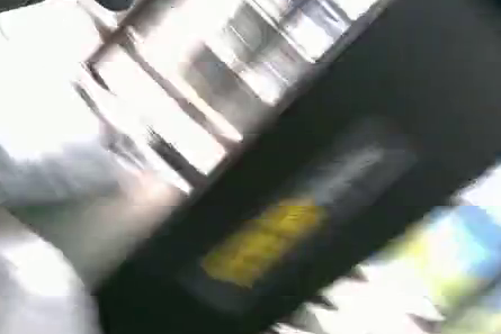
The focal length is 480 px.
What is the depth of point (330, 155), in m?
0.371
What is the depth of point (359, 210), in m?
0.377
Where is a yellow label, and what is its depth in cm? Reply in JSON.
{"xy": [241, 260], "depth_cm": 40.0}
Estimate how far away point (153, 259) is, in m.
0.411
